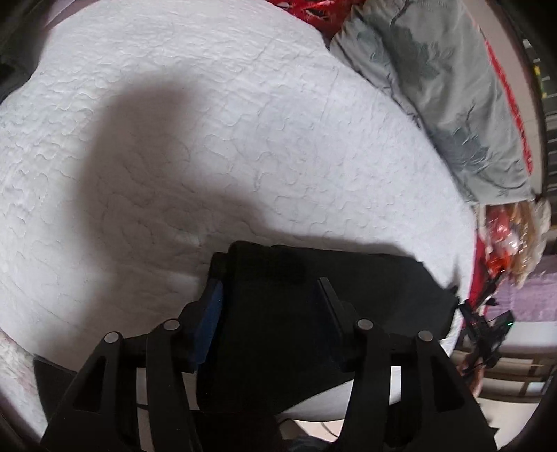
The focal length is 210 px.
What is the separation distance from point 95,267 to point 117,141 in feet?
0.293

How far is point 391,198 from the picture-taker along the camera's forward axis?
0.230 meters

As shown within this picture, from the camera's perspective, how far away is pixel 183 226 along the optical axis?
5.26 inches

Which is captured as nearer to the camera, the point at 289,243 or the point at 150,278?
the point at 150,278

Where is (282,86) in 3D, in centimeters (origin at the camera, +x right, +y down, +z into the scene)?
(1.4, -14.1, 17.9)

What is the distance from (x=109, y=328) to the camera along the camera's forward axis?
0.341 feet

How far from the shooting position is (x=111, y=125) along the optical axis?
0.114m

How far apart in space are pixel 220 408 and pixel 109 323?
3.97 inches

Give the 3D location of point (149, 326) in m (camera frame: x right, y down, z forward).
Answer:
(-0.080, 0.066, 0.117)

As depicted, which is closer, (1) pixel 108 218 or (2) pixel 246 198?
(1) pixel 108 218

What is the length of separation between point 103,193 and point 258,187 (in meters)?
0.114

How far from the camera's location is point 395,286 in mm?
202

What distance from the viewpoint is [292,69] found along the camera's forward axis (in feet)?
0.617

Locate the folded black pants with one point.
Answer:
(313, 296)

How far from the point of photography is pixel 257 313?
141mm

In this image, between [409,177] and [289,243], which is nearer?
[289,243]

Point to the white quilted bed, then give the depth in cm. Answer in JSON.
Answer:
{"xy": [244, 139], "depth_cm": 15.7}

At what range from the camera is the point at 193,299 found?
0.132 metres

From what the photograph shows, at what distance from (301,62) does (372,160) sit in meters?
0.147
